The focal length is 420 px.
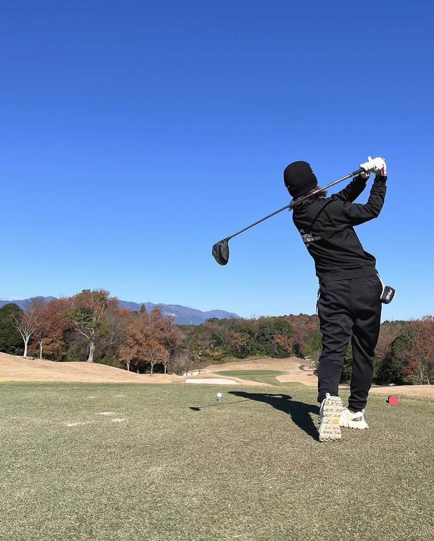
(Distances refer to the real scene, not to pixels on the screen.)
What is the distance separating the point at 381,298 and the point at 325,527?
102 inches

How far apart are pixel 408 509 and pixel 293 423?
2109 millimetres

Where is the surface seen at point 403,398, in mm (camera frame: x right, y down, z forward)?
(3023, 2084, 6887)

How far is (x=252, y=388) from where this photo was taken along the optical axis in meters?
8.47

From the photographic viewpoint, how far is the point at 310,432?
3.73 m

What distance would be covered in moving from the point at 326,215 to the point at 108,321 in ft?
172

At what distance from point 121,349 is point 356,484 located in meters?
54.0

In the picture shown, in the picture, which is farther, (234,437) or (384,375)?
(384,375)

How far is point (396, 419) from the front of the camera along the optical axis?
175 inches

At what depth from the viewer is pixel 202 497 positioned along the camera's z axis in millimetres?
2217

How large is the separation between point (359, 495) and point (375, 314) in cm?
216

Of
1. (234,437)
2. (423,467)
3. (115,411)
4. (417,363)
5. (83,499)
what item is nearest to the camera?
(83,499)

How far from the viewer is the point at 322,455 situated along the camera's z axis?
9.73 ft

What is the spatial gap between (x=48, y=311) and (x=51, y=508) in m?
55.3

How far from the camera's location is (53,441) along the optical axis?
3.46m

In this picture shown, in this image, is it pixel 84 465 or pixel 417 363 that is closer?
pixel 84 465

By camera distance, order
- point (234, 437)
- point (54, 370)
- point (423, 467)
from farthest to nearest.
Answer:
1. point (54, 370)
2. point (234, 437)
3. point (423, 467)

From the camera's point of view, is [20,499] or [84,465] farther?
[84,465]

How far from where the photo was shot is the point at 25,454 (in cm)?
311

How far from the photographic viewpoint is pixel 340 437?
3408mm

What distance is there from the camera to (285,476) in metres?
2.53

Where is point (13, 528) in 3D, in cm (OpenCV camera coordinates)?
(-91, 115, 189)

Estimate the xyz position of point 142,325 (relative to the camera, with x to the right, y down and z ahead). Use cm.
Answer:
(-1020, 746, 5772)
